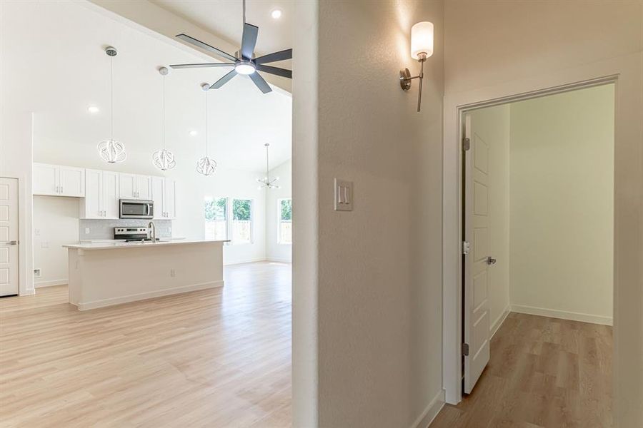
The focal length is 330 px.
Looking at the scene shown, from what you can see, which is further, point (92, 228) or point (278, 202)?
point (278, 202)

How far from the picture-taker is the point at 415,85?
195 centimetres

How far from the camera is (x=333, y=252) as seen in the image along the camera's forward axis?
4.15 feet

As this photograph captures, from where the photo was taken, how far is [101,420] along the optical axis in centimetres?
208

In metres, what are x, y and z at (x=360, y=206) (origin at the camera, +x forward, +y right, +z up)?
(1.43, 0.17, 0.03)

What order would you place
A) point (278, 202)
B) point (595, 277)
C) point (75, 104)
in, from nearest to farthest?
point (595, 277) → point (75, 104) → point (278, 202)

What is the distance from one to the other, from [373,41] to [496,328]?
12.1 feet

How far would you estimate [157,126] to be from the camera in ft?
22.6

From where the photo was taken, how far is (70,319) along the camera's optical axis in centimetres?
423

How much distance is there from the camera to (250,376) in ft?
8.82

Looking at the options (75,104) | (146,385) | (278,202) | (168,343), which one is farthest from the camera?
(278,202)

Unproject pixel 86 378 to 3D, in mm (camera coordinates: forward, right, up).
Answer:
(2639, -1911, -1337)

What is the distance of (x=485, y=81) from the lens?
2.15 m

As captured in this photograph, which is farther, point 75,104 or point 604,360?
point 75,104

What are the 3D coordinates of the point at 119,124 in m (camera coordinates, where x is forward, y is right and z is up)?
(6.49, -4.03, 1.79)

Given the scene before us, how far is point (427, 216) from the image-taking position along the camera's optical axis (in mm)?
2078

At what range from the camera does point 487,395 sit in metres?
2.38

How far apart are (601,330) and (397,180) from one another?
12.6ft

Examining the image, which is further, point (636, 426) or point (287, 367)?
point (287, 367)

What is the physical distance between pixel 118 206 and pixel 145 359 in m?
5.26

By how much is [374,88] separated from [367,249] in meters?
0.77

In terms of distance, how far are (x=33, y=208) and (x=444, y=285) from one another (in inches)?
304

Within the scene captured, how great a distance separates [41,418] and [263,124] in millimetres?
6597
